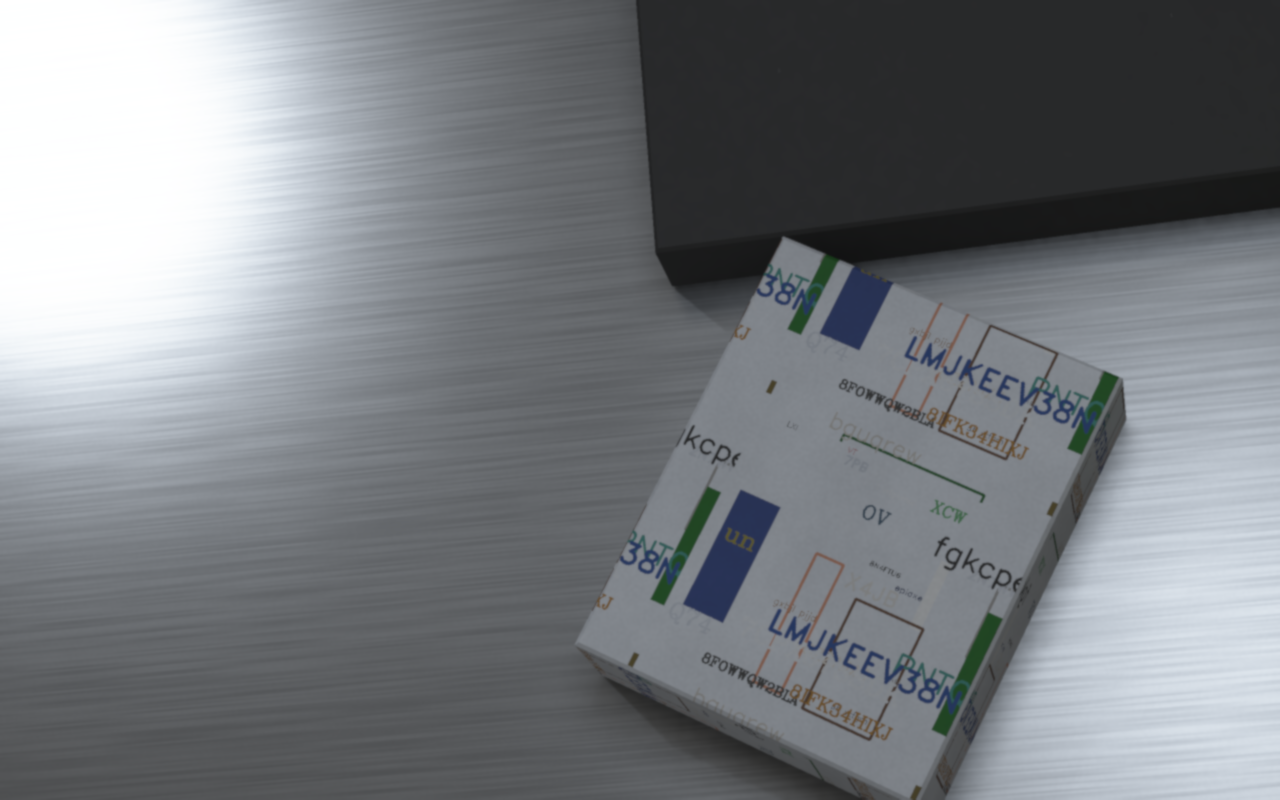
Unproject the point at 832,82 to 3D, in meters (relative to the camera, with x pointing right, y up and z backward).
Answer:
(0.041, 0.068, -0.633)

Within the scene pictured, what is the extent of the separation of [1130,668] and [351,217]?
0.201 m

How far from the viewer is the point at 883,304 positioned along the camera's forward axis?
608 mm

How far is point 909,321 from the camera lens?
606 millimetres

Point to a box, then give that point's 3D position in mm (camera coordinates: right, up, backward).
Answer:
(855, 528), at (43, -26, -595)

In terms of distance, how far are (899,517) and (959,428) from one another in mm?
22

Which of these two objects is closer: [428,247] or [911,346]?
[911,346]

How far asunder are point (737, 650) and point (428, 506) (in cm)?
8.8

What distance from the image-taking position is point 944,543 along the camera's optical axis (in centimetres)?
59.1

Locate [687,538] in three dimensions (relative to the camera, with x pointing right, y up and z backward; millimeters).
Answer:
(10, -28, -601)

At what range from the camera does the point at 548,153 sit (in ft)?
2.182

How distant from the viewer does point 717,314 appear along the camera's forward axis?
2.120 feet

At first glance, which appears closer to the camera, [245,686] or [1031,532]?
[1031,532]

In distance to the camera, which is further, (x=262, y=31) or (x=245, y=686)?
(x=262, y=31)

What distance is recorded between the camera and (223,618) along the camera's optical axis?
2.118 ft

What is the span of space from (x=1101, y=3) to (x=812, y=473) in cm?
12.0

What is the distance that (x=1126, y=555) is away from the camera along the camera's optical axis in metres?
0.614

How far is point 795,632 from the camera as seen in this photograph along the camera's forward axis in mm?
591
